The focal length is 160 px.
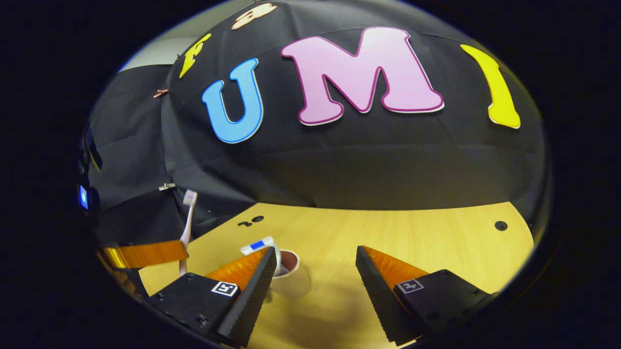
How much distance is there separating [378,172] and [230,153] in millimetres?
551

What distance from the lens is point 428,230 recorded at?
29.6 centimetres

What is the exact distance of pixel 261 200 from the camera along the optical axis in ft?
2.248

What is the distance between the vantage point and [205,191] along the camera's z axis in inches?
28.03

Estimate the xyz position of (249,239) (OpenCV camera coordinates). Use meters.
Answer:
(-0.193, 0.230, 0.443)

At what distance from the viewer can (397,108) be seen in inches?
11.19

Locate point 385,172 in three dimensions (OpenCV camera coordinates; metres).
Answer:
(0.192, -0.007, 0.379)

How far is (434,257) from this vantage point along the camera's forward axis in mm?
207

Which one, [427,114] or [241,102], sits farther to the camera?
[241,102]

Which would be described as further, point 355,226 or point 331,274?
point 355,226

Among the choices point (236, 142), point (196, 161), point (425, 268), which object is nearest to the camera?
point (425, 268)

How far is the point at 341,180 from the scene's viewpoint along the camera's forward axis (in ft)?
1.487

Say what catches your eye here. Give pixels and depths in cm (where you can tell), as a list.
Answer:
- cup (291, 275): 18.8 cm
- toothpaste (260, 245)
- wooden desktop (392, 236): 32.7 cm
- toothbrush (187, 233)

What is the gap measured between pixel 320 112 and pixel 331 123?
1.61 inches

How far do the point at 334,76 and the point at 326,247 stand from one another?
46.1 cm

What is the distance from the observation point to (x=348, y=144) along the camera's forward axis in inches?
15.03

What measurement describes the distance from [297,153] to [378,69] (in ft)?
1.102

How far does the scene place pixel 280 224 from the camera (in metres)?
0.508
